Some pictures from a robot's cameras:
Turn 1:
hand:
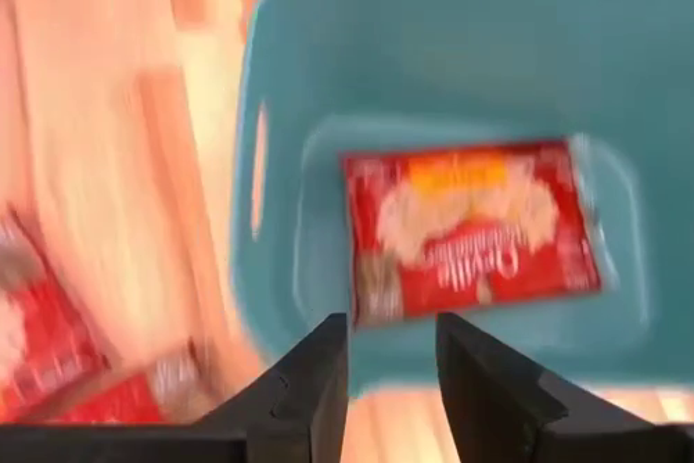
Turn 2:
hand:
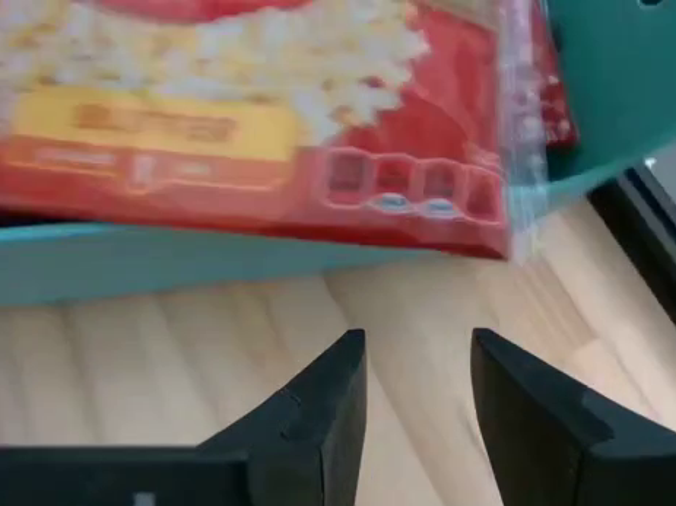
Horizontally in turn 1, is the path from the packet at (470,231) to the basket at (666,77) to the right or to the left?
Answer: Right.
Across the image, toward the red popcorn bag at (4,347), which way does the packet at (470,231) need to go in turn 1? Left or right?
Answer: Left.
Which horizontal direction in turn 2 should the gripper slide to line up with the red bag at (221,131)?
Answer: Left.
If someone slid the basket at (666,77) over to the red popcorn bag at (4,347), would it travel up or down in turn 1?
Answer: Down.
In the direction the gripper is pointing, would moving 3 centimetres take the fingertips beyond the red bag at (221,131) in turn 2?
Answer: Yep.
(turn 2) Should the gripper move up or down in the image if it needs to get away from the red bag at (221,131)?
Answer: Down.
